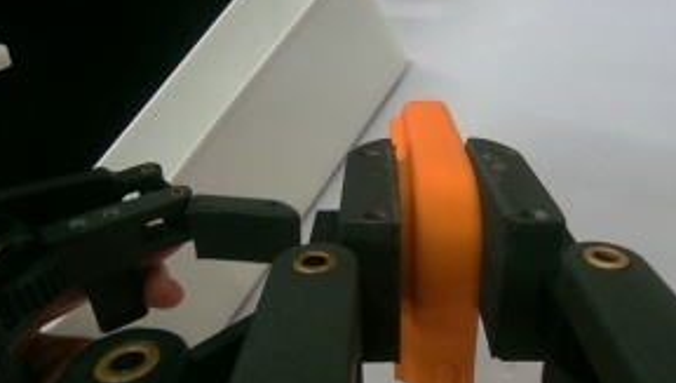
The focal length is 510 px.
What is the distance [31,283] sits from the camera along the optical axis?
16.2cm

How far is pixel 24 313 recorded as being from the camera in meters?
0.162

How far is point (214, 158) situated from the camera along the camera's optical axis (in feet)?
0.960

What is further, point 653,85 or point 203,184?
point 203,184

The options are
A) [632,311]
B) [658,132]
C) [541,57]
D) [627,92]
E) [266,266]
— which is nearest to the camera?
[632,311]

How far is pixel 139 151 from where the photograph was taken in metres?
0.361

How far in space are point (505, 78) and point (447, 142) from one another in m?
0.238

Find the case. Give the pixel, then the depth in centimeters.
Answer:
(437, 231), 7.9 centimeters

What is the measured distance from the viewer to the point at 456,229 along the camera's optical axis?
0.079 meters

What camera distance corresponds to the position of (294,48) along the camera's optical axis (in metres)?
0.304

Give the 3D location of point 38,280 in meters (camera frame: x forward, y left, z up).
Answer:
(0.165, 0.090, -0.027)

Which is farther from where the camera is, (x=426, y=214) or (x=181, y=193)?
(x=181, y=193)

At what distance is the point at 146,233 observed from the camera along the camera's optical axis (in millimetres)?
185

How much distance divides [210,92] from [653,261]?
0.991 feet

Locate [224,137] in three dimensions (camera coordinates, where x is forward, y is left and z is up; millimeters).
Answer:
(293, 62, 30)

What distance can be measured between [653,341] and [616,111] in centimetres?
23.6

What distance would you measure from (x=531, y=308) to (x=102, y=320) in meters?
0.173

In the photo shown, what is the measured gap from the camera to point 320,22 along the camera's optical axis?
0.310m
